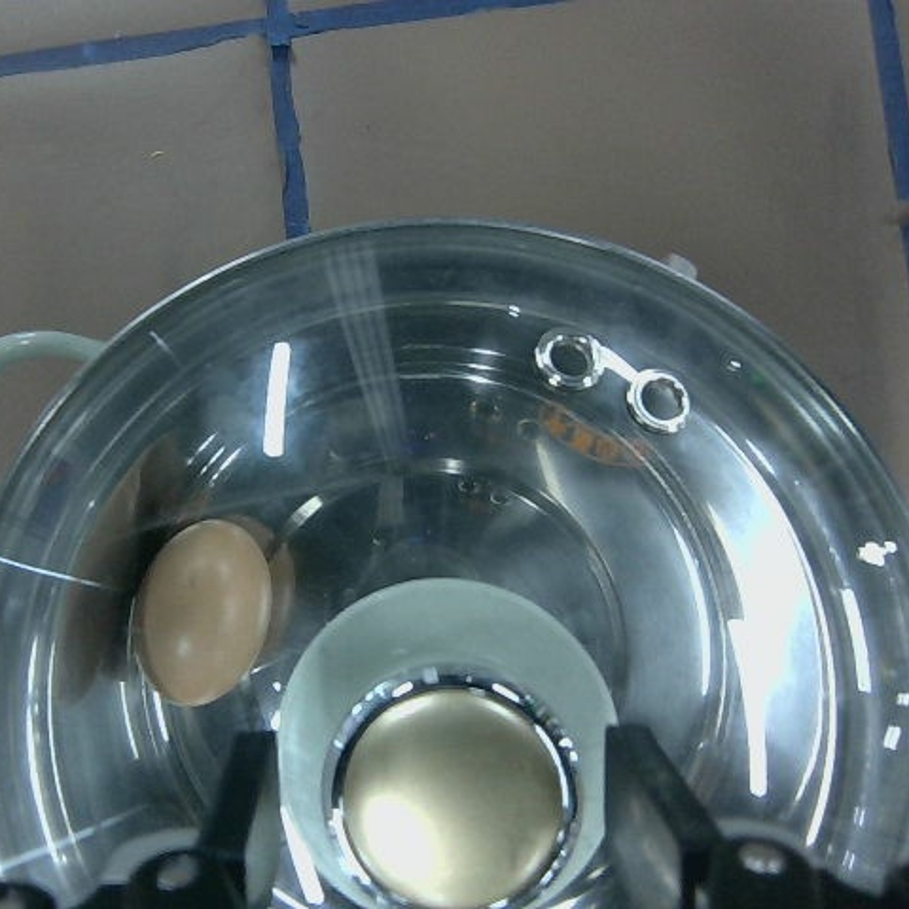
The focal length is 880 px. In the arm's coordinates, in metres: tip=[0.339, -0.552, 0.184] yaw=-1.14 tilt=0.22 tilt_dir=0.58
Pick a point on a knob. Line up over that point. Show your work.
Knob: pixel (455, 798)
Going straight down, the gripper lands at: (438, 771)
Offset right in the image ≈ 0.003 m
Offset up in the image ≈ -0.003 m
Image right, in the arm's axes = (cos(yaw), sin(yaw)) = (cos(-1.14), sin(-1.14)) = (0.418, -0.909)
Image up, in the arm's axes = (-sin(yaw), cos(yaw)) = (0.909, 0.418)
Move = offset right × image right + offset up × image up = 0.003 × (0.418, -0.909) + (-0.003) × (0.909, 0.418) = (-0.001, -0.004) m
New position = tip + move = (0.339, -0.552) + (-0.001, -0.004) = (0.338, -0.556) m
Length of the move = √((-0.001)² + (-0.004)²) = 0.004 m
Lined up to begin with (within 0.02 m)? 0.004 < 0.02, so yes
